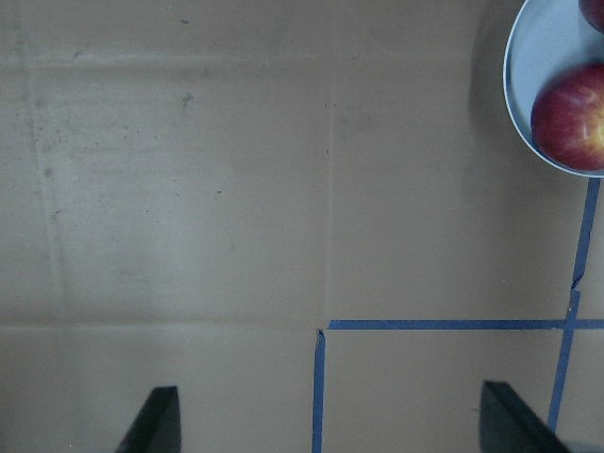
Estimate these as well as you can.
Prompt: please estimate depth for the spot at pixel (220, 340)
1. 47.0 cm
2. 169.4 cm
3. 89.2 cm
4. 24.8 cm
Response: 1.

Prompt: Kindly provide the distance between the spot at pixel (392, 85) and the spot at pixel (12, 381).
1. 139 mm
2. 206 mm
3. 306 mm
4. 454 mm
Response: 4.

